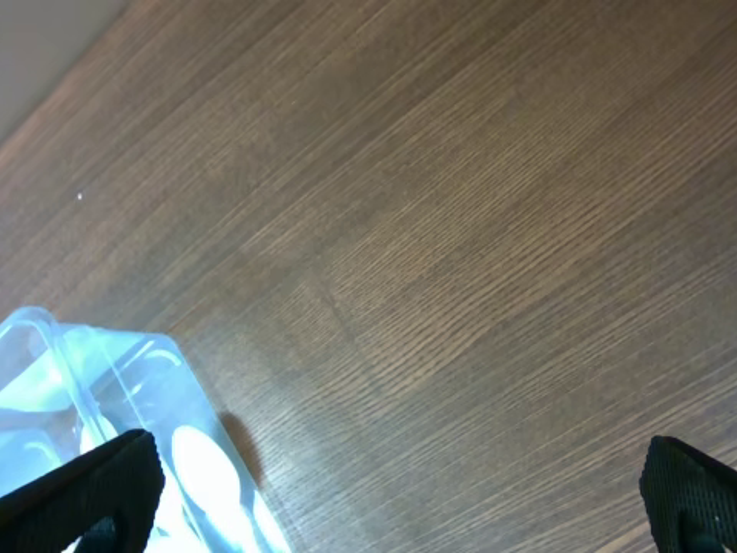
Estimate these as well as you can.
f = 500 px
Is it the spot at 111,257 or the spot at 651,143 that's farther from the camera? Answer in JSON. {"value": "spot at 111,257"}
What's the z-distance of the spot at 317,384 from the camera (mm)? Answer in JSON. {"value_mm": 312}
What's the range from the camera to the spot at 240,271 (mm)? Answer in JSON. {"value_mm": 345}
